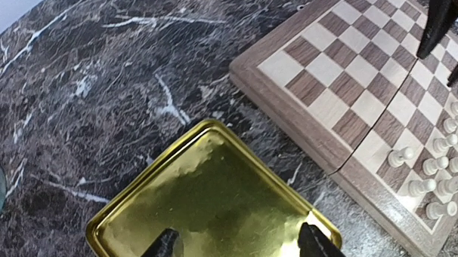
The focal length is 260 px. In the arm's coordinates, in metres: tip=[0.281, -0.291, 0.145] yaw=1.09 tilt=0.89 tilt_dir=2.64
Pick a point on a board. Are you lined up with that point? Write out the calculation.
Board: at (336, 74)
Spot straight below the gripper: (238, 230)
Error right in the image ~ 0.100 m
Error up in the image ~ 0.140 m
Image right, in the arm's axes = (cos(yaw), sin(yaw)) = (cos(1.09), sin(1.09)) = (0.462, 0.887)
Image up, in the arm's axes = (-sin(yaw), cos(yaw)) = (-0.887, 0.462)
Move = error right * image right + error up * image up = 0.100 * (0.462, 0.887) + 0.140 * (-0.887, 0.462) = (-0.078, 0.153) m
Goal = tip + move = (0.281, -0.291) + (-0.078, 0.153) = (0.203, -0.138) m
Distance to move = sqrt((-0.078)**2 + 0.153**2) = 0.172 m
Lined up (within 0.02 m)? 0.172 >= 0.02, so no
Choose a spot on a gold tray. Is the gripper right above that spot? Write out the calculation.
Gold tray: at (207, 189)
Spot straight below the gripper: (238, 230)
Error right in the image ~ -0.027 m
Error up in the image ~ 0.038 m
Image right, in the arm's axes = (cos(yaw), sin(yaw)) = (cos(1.09), sin(1.09)) = (0.462, 0.887)
Image up, in the arm's axes = (-sin(yaw), cos(yaw)) = (-0.887, 0.462)
Move = error right * image right + error up * image up = -0.027 * (0.462, 0.887) + 0.038 * (-0.887, 0.462) = (-0.046, -0.006) m
Goal = tip + move = (0.281, -0.291) + (-0.046, -0.006) = (0.235, -0.297) m
Distance to move = sqrt((-0.046)**2 + (-0.006)**2) = 0.046 m
Lined up (within 0.02 m)? 0.046 >= 0.02, so no
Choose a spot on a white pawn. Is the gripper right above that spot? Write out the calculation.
White pawn: at (397, 157)
Spot straight below the gripper: (238, 230)
Error right in the image ~ 0.148 m
Error up in the image ~ 0.052 m
Image right, in the arm's axes = (cos(yaw), sin(yaw)) = (cos(1.09), sin(1.09)) = (0.462, 0.887)
Image up, in the arm's axes = (-sin(yaw), cos(yaw)) = (-0.887, 0.462)
Move = error right * image right + error up * image up = 0.148 * (0.462, 0.887) + 0.052 * (-0.887, 0.462) = (0.022, 0.155) m
Goal = tip + move = (0.281, -0.291) + (0.022, 0.155) = (0.303, -0.136) m
Distance to move = sqrt(0.022**2 + 0.155**2) = 0.157 m
Lined up (within 0.02 m)? 0.157 >= 0.02, so no
